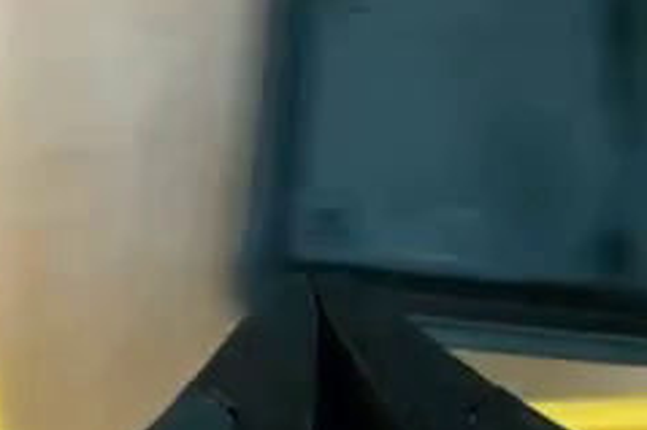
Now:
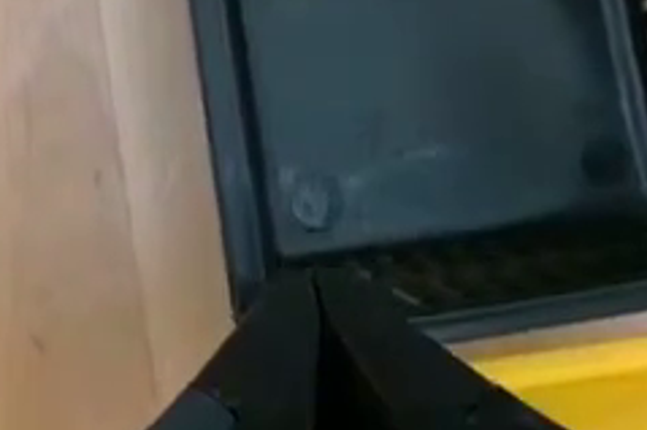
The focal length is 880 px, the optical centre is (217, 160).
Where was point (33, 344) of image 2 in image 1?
[138, 354]
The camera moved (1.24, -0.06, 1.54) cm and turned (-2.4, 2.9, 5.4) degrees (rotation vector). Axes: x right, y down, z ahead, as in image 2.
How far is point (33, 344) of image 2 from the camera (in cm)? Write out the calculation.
Same point in image 1: (138, 354)
Lens distortion: small
Without the rotation = (138, 354) rotated by (2.4, -2.9, -5.4) degrees = (111, 325)
Parallax in x = 111 - 33 = 78 px
Pixels from centre = 111 - 217 = -106 px
Depth = (focal length * move right - pixels from centre * move ahead) / parallax = (880 * 1.24 - (-106) * 1.54) / 78 = (1091.2 - (-163.24)) / 78 = 1254.44 / 78 = 16.1 cm
